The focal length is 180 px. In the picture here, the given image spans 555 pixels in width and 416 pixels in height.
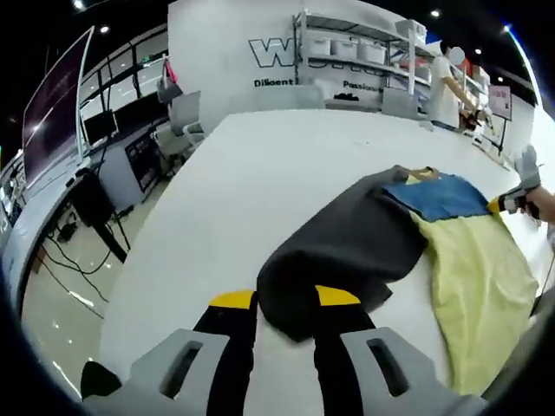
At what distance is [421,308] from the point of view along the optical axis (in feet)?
0.395

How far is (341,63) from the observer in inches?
77.13

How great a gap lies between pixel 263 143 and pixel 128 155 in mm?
1683

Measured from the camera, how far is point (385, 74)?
2.005 metres

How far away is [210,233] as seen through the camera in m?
0.219

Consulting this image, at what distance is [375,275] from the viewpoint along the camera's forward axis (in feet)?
0.462

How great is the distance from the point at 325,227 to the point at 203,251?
14.0 cm

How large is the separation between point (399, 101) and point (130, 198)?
10.841 feet

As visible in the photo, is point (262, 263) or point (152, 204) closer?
point (262, 263)

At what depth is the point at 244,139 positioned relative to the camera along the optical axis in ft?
1.677

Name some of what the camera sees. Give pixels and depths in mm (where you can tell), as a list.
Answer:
- white table (235, 199): 274 mm
- person (447, 82)

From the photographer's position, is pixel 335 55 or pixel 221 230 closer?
pixel 221 230

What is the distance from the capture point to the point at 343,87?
219.9 centimetres

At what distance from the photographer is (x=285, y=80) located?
2.101m

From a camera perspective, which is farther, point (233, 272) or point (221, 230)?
point (221, 230)

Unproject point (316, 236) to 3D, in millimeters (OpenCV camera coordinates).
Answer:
(33, 27, 171)

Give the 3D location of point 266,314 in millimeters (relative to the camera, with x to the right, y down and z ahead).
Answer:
(-12, 85, 129)

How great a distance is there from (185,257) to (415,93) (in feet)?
11.778
